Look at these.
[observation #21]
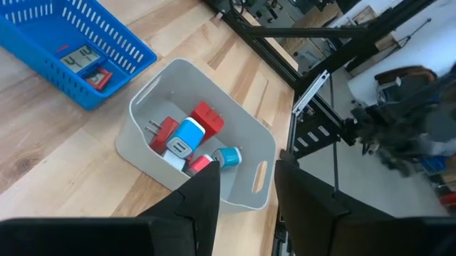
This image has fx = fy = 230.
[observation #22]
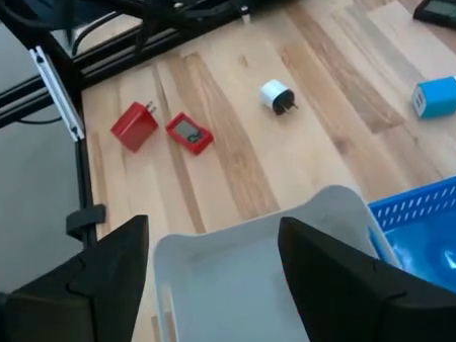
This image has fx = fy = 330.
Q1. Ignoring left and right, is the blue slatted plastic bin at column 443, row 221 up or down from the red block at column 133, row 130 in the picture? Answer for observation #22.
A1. down

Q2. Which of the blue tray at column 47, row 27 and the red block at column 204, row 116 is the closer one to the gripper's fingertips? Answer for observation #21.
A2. red block

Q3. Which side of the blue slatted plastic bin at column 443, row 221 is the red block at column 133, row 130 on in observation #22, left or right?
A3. left

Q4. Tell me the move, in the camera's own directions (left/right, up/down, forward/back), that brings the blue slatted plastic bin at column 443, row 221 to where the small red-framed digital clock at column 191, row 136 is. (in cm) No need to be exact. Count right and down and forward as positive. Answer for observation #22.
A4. (-24, -10, +13)

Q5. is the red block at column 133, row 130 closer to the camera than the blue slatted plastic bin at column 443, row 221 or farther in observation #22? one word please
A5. farther

